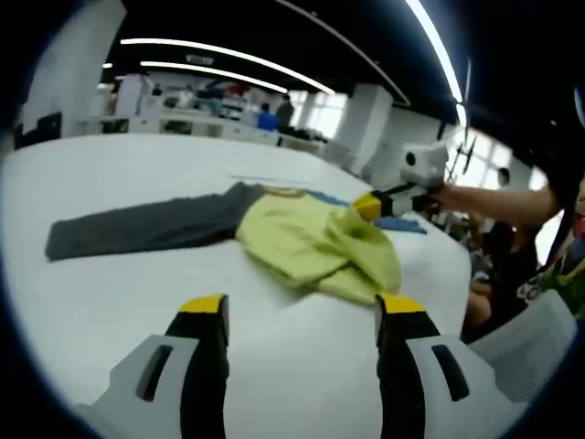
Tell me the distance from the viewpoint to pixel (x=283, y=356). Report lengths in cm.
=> 13.4 centimetres
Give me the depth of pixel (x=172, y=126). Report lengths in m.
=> 3.520 metres
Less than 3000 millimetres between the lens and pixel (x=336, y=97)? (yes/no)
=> no
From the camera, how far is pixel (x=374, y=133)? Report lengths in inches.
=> 159.4 inches
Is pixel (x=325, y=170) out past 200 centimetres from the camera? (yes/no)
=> no
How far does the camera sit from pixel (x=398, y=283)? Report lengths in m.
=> 0.233 metres
